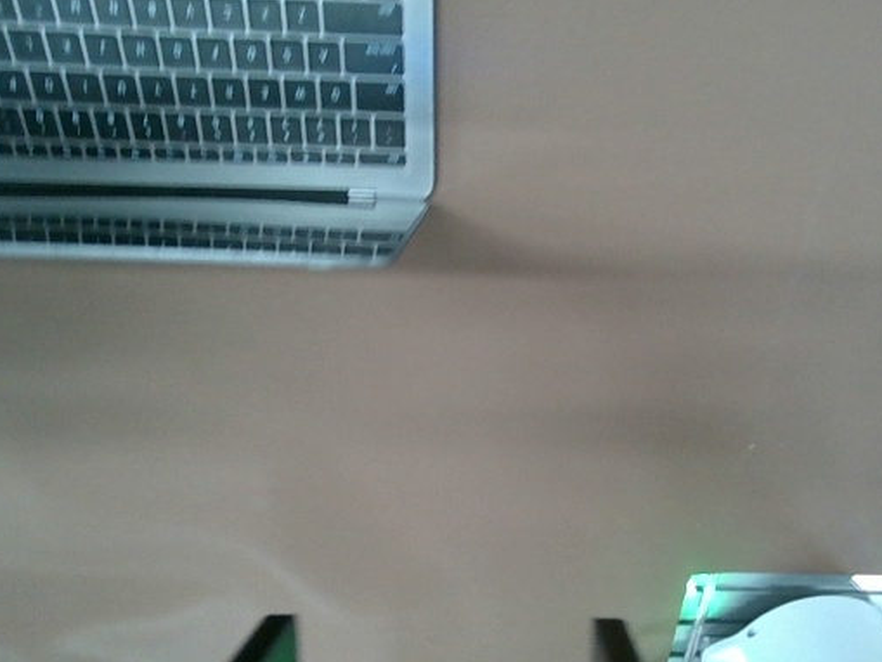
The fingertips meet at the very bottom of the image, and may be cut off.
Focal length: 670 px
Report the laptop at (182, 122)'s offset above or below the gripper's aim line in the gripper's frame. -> Up: 18.7 cm.
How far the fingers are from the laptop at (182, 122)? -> 32.9 cm.
